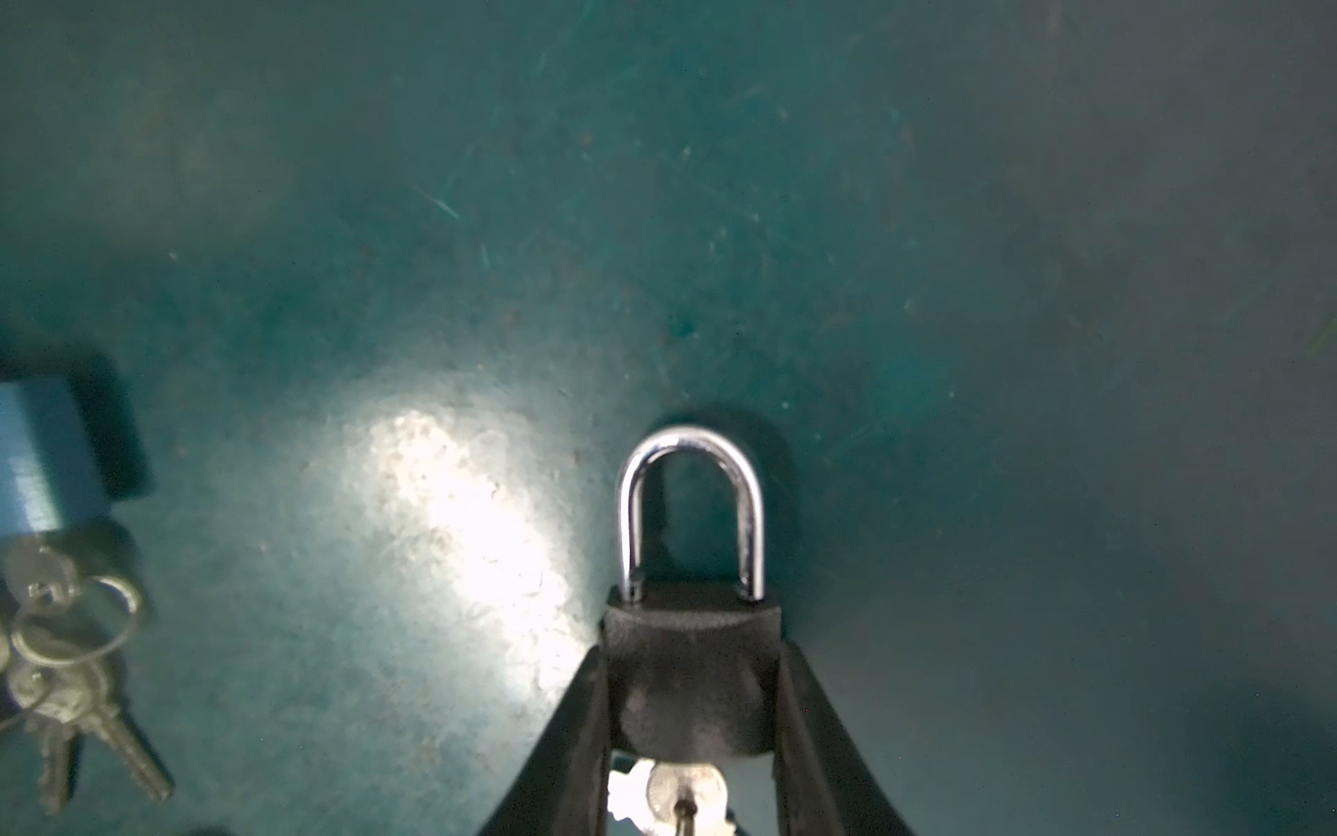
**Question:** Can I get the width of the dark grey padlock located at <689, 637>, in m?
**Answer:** I'd estimate 0.029m.

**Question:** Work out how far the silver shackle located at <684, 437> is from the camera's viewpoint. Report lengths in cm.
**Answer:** About 8.5cm from the camera.

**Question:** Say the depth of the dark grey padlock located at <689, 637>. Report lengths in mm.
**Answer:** I'd estimate 83mm.

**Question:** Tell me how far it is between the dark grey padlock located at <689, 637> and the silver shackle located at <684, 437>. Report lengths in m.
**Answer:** Somewhere around 0.033m.

